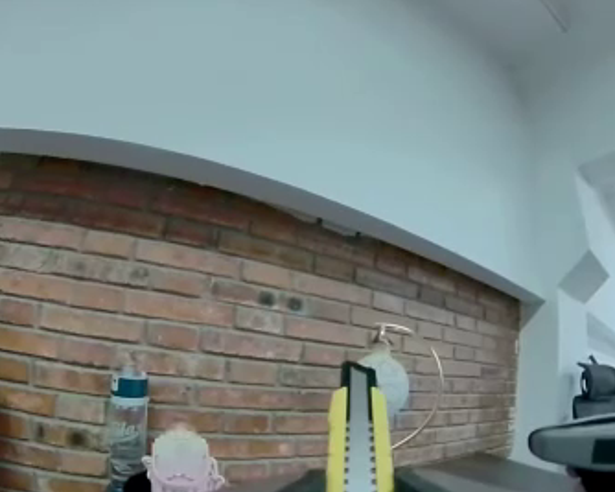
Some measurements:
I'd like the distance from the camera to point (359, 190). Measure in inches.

26.9 inches.

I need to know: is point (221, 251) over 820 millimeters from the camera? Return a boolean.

False

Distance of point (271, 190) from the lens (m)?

0.649 meters.

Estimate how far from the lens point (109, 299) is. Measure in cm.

54.0 centimeters.

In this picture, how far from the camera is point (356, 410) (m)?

0.103 meters.

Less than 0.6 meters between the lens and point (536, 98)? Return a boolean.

False

